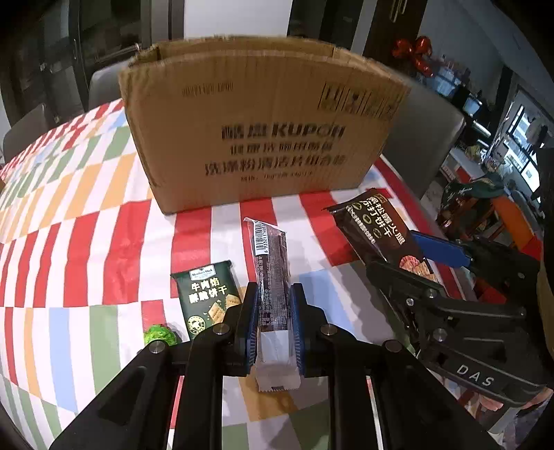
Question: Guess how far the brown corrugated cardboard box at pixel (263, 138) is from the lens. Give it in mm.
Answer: 153 mm.

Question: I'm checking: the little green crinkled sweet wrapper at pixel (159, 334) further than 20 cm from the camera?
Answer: No.

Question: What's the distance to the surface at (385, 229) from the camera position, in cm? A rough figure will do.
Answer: 13 cm.

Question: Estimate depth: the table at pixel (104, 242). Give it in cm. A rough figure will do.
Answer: 17 cm.

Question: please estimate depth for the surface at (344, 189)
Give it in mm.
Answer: 248 mm.

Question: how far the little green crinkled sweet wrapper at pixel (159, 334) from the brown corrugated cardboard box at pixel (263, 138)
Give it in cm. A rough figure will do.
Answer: 17 cm.

